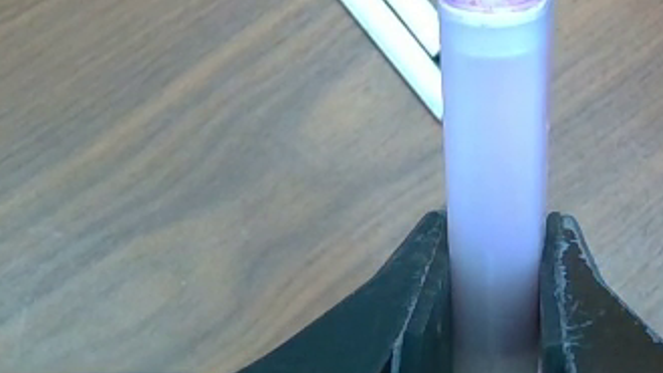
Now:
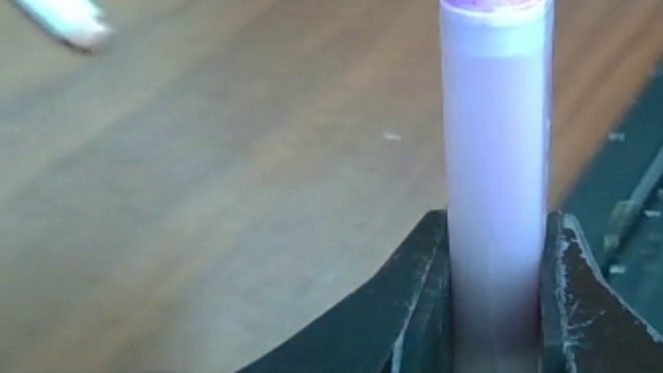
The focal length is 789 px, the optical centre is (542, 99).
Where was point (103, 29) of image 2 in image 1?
hidden
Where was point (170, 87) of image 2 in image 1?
hidden
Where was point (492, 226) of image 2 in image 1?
moved
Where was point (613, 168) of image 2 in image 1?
out of view
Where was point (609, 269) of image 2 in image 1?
out of view
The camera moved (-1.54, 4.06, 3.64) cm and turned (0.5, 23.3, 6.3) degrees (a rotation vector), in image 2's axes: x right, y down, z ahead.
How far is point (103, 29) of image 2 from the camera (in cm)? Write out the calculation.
Same point in image 1: hidden, so can't triangulate
Depth ~ 24.3 cm
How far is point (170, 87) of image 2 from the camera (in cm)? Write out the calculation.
Same point in image 1: hidden, so can't triangulate
Depth ~ 25.5 cm
